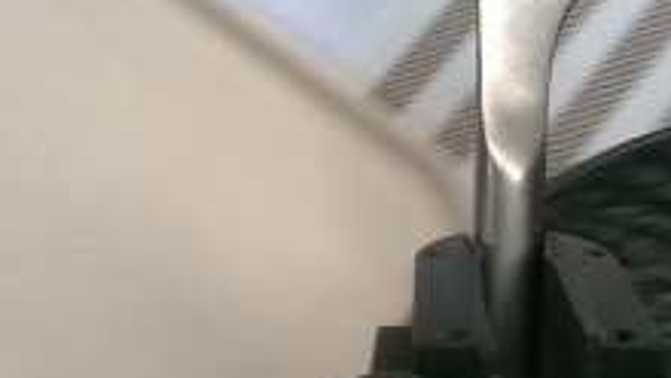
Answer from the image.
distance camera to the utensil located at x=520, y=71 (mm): 104
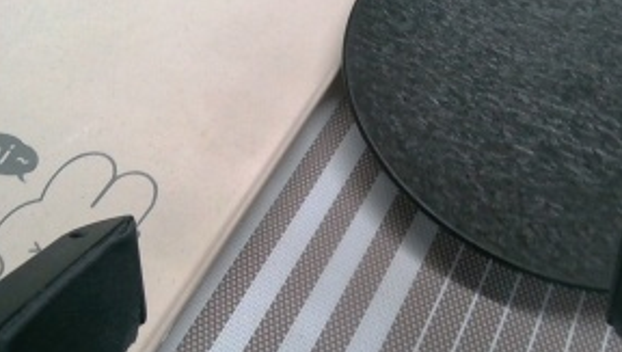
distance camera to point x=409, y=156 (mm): 193
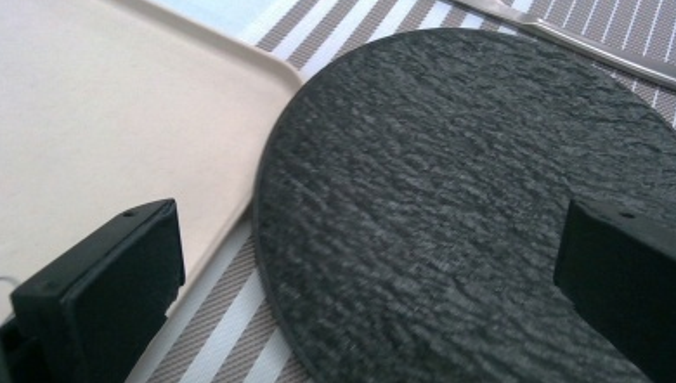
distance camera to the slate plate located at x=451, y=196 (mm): 180
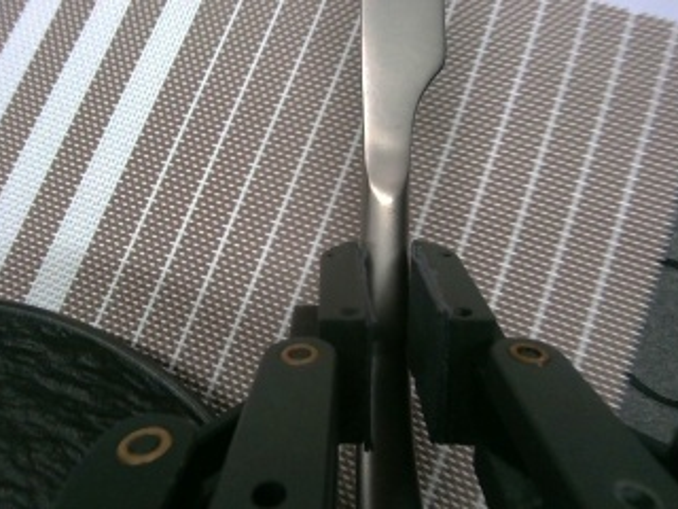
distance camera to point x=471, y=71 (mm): 135
